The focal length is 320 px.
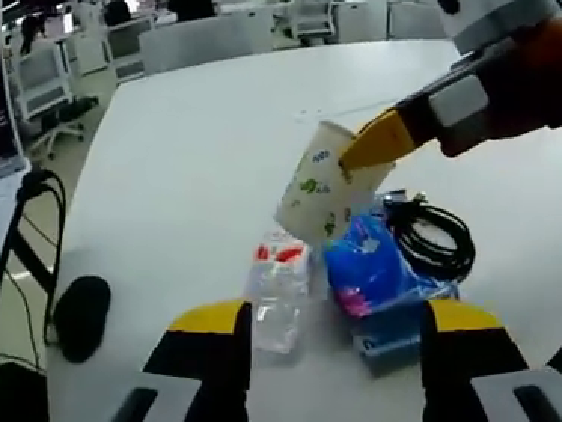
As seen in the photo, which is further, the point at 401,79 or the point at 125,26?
the point at 125,26

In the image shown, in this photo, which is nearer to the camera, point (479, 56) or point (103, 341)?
point (479, 56)

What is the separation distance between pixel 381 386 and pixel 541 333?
170 millimetres

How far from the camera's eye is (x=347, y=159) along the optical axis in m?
0.192

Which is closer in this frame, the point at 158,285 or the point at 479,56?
the point at 479,56

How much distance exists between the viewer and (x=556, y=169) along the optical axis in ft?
1.330

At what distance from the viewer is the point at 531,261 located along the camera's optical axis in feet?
0.940

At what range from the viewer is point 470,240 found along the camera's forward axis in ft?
1.036

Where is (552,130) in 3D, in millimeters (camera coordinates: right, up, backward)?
(606, 163, -507)

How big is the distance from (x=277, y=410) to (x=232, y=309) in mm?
171

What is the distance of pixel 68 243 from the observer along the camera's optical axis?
0.386 meters

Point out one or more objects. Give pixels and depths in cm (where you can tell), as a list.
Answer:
- coiled black cable (436, 232)
- black mouse (80, 317)
- white paper cup (317, 195): 21.1 cm
- blue packet (372, 272): 28.8 cm
- white table (207, 130): 60.7 cm
- small plastic bottle (281, 287): 26.9 cm

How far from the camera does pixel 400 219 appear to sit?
346 mm

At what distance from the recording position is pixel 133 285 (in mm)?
332

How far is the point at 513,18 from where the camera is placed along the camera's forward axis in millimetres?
124

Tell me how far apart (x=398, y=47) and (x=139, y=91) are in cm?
97.0

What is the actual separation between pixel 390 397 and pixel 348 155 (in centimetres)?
19.7

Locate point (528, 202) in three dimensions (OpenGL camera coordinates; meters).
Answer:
(0.353, -0.001, -0.360)
